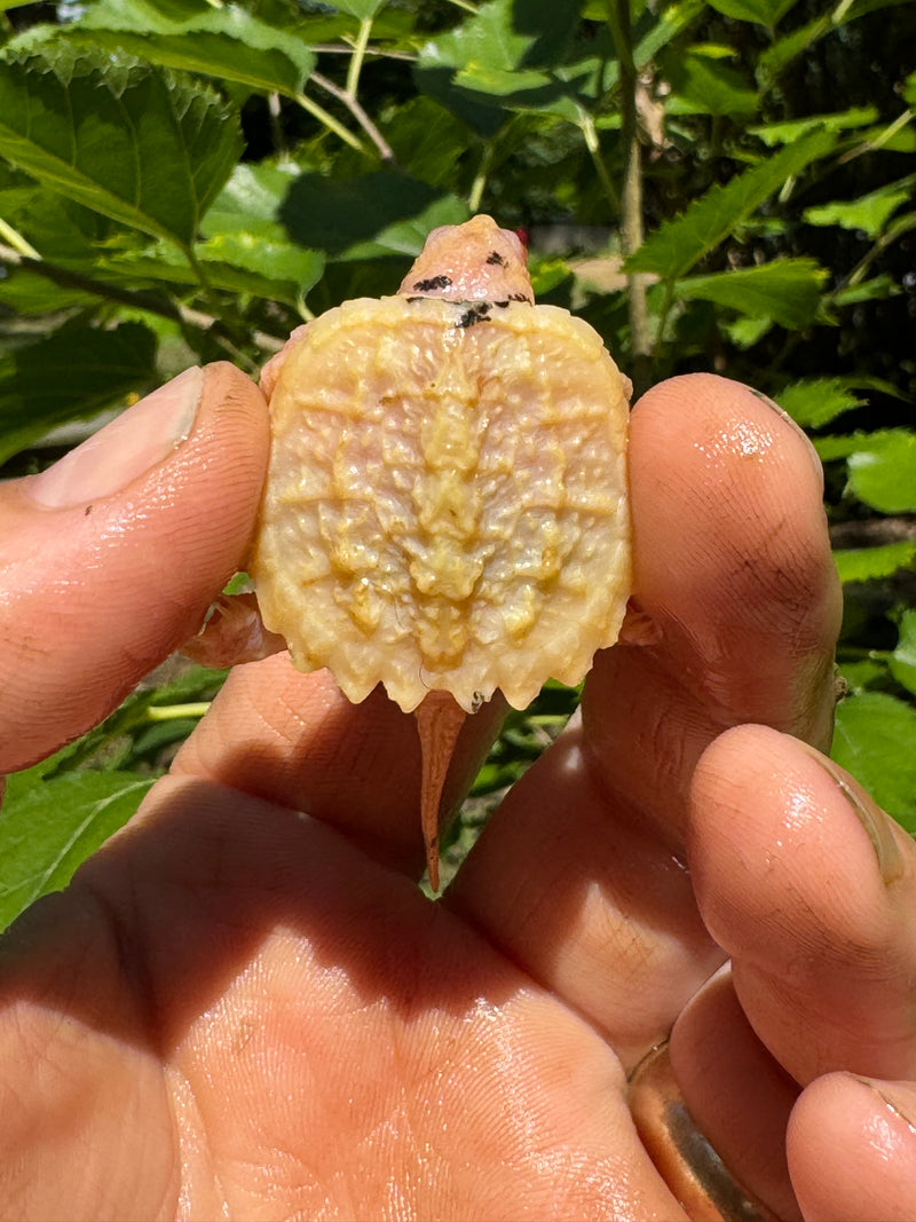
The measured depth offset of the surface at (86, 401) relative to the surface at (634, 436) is 2.5 centimeters.
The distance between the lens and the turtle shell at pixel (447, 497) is 11.2 centimeters.
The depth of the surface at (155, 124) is 11.9 centimeters.
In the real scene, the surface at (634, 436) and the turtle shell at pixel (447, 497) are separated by 1.4 centimeters, point to point.
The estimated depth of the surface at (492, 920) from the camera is 13.5 centimeters.
